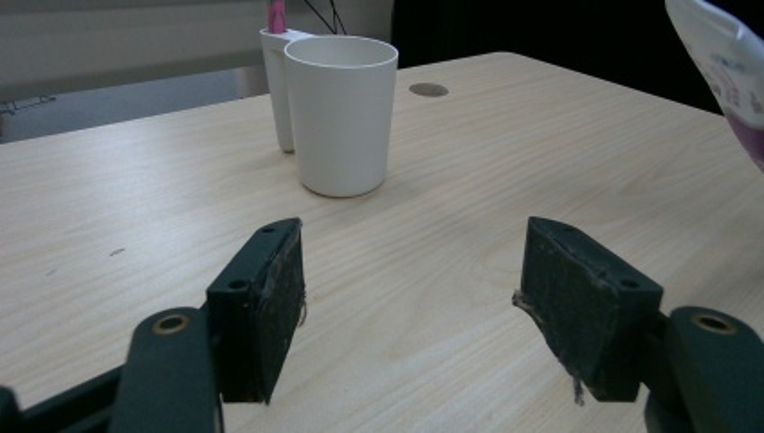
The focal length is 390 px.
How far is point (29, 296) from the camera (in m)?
0.203
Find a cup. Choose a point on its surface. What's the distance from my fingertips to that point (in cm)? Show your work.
Where the fingertips would meet: at (414, 242), depth ≈ 11.4 cm
Cup: at (336, 78), depth ≈ 22.9 cm
Forward = object depth − fingertip depth = 22.9 − 11.4 = 11.5 cm
Right of the fingertips ≈ -3.6 cm
Down from the fingertips ≈ -8.9 cm
Distance = √(forward² + right² + down²) = √(11.5² + (-3.6)² + (-8.9)²) = 15.0 cm
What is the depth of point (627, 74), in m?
1.047
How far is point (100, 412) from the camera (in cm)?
6.1
